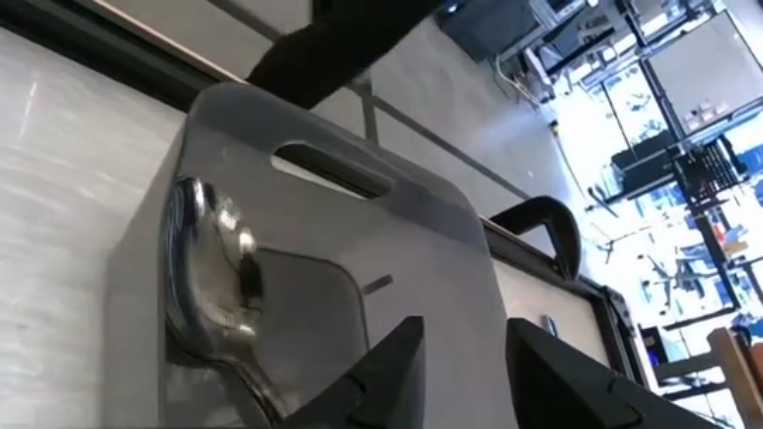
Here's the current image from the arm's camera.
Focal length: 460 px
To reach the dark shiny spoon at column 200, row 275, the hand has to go left.
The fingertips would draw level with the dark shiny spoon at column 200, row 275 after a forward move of 0.051 m.
